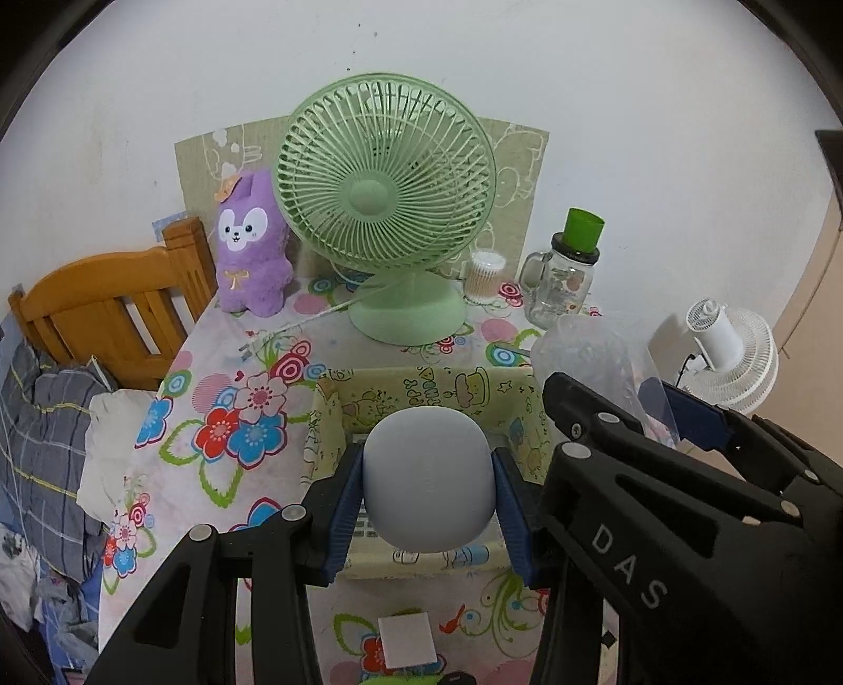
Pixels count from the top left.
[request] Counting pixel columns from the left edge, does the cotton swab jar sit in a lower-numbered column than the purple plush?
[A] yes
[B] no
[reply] [B]
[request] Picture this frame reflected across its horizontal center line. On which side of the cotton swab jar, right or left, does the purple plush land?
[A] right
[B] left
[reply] [B]
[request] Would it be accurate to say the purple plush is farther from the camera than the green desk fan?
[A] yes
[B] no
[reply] [A]
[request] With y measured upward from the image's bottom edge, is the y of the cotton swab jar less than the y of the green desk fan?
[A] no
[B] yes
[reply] [B]
